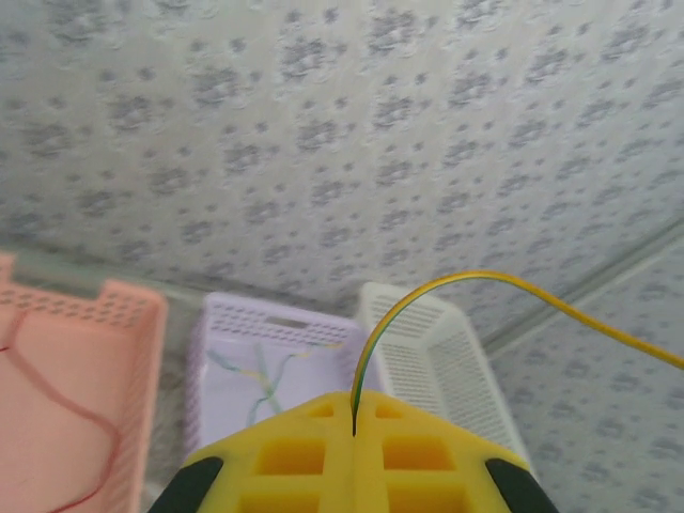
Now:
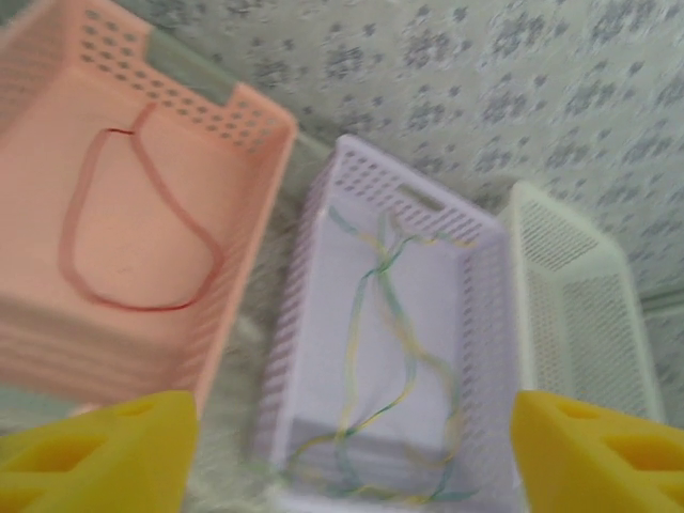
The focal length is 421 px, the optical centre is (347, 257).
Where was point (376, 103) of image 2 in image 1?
[233, 253]
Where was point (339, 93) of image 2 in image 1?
[199, 252]
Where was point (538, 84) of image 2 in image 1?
[354, 219]
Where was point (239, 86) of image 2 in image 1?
[107, 282]
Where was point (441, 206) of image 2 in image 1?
[307, 323]
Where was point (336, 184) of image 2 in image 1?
[212, 330]
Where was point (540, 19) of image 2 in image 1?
[339, 183]
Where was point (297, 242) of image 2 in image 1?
[187, 395]
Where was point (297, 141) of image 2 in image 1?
[171, 299]
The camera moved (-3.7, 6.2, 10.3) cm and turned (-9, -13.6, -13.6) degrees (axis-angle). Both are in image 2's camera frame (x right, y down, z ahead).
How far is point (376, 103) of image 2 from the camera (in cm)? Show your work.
Same point in image 1: (233, 253)
Lens distortion: small
Without the rotation = (233, 253) rotated by (9, 13.6, 13.6) degrees = (346, 173)
Disparity in y = 173 - 103 = 70 px
Pixels from centre = 173 - 257 = -84 px
Depth = (focal length × move down - pixels from centre × move ahead) / disparity = (421 × 6.2 - (-84) × 10.3) / 70 = (2610.2 - (-865.2)) / 70 = 3475.4 / 70 = 49.6 cm
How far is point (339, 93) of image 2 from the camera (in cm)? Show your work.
Same point in image 1: (199, 252)
Lens distortion: small
Without the rotation = (199, 252) rotated by (9, 13.6, 13.6) degrees = (315, 165)
Disparity in y = 165 - 93 = 72 px
Pixels from centre = 165 - 257 = -92 px
Depth = (focal length × move down - pixels from centre × move ahead) / disparity = (421 × 6.2 - (-92) × 10.3) / 72 = (2610.2 - (-947.6)) / 72 = 3557.8 / 72 = 49.4 cm
